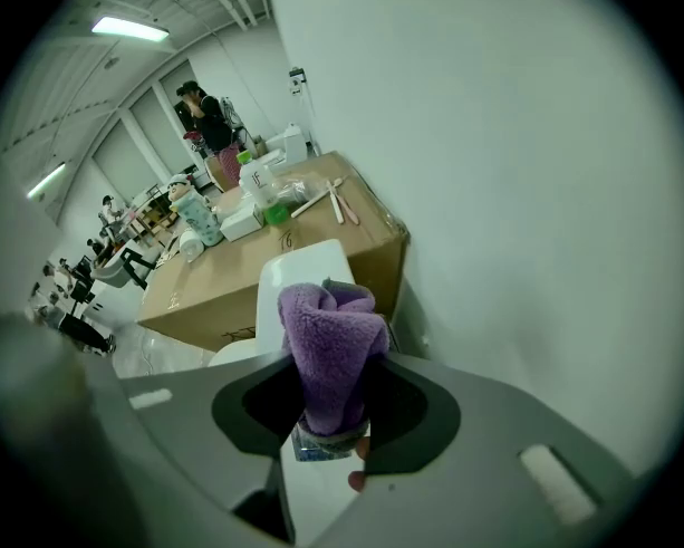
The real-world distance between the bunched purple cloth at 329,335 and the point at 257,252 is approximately 37.9 cm.
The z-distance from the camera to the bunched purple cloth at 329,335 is 7.2 cm.
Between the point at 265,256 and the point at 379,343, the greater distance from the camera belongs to the point at 265,256.
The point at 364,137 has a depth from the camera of 33.6 cm.
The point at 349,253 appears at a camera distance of 32.0 cm.
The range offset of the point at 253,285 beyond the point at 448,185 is 16.5 cm.
